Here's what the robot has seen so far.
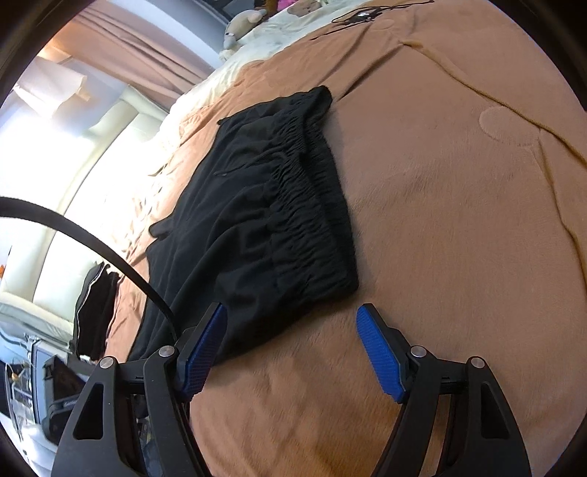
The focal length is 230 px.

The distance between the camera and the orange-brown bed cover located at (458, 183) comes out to 10 cm.
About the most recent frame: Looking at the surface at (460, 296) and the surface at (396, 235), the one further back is the surface at (396, 235).
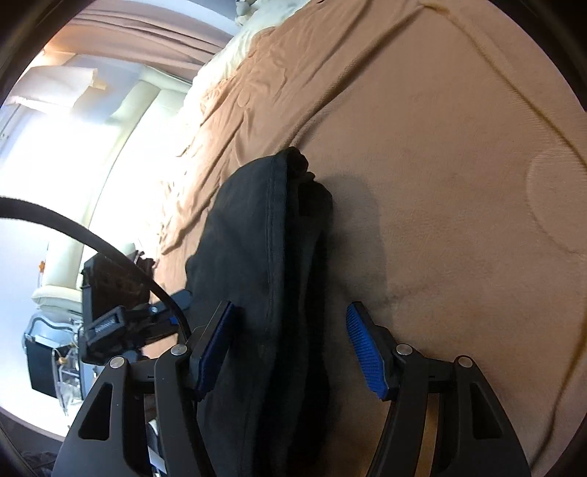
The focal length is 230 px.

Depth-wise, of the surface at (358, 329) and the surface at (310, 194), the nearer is the surface at (358, 329).
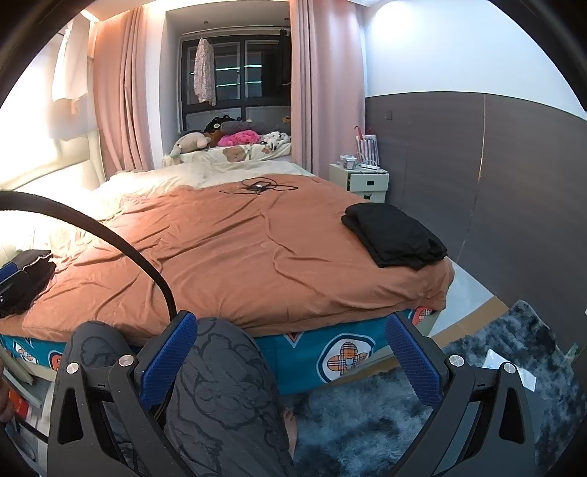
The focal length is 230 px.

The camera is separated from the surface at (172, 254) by 48 cm.
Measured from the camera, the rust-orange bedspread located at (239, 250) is 50 cm away.
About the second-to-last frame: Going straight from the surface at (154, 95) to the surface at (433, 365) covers 184 cm.
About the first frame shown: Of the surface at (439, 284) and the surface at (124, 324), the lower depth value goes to the surface at (439, 284).
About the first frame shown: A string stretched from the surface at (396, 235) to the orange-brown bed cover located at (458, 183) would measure 5 cm.
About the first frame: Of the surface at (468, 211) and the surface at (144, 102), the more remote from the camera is the surface at (144, 102).
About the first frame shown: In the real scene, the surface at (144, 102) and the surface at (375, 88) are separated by 192 cm, point to point.
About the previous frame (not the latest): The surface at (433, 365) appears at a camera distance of 6 cm.
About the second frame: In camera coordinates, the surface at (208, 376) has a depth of 6 cm.
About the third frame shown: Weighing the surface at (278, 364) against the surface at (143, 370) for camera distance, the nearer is the surface at (143, 370).
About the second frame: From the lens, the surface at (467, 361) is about 5 cm away.
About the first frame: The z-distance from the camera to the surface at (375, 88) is 18 cm.
